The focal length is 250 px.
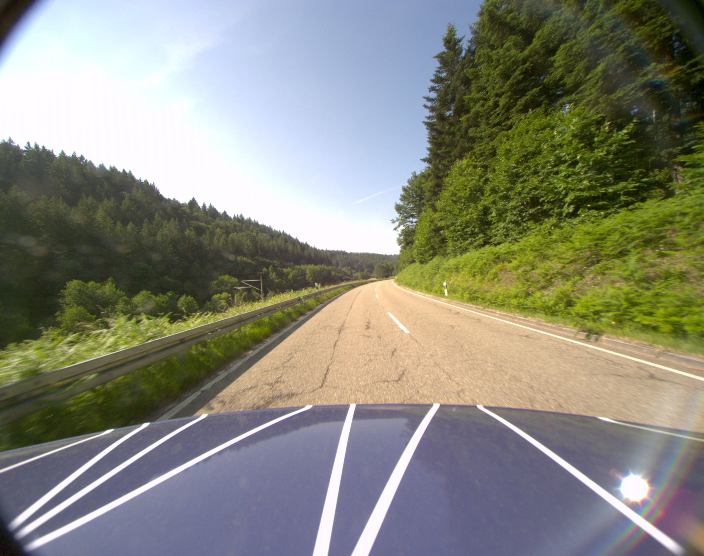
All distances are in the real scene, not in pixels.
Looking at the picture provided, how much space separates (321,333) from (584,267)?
835 cm

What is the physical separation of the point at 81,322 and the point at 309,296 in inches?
3181

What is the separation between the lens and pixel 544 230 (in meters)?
12.2

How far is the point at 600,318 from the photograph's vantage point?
558cm

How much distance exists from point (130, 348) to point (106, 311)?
9513 centimetres

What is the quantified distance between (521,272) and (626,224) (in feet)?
12.6

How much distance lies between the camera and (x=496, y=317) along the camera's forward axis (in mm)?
9568

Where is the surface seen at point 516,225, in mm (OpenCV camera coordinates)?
(9710, -3279, 14718)

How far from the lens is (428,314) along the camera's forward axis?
455 inches

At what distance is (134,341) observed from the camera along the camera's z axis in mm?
4061

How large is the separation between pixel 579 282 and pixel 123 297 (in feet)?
336

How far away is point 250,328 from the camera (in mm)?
6358

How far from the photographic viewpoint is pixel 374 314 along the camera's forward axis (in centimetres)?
1182

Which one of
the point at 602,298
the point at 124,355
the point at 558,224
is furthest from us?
the point at 558,224

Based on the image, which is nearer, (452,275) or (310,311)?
(310,311)

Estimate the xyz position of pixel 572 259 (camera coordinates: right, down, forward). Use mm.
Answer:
(7070, -697, 7990)

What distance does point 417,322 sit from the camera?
9553mm

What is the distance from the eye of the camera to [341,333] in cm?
759

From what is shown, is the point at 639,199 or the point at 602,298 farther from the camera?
the point at 639,199

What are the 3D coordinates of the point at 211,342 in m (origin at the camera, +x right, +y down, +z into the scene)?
(-2.74, 1.19, 4.77)

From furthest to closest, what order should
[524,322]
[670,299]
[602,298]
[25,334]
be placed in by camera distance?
[25,334] > [524,322] > [602,298] > [670,299]

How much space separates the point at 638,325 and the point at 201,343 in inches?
341

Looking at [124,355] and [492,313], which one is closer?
[124,355]
